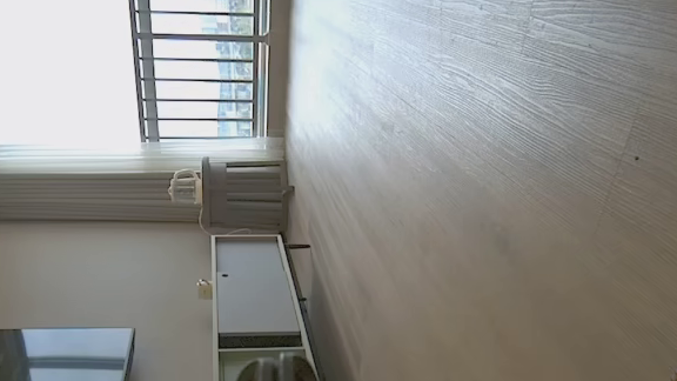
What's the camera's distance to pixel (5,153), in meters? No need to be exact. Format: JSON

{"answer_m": 3.9}

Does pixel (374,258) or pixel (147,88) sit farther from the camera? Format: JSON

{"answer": "pixel (147,88)"}

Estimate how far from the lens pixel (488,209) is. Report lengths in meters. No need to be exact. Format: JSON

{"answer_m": 1.1}

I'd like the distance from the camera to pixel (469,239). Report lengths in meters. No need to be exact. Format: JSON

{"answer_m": 1.2}

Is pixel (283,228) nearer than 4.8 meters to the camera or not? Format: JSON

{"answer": true}

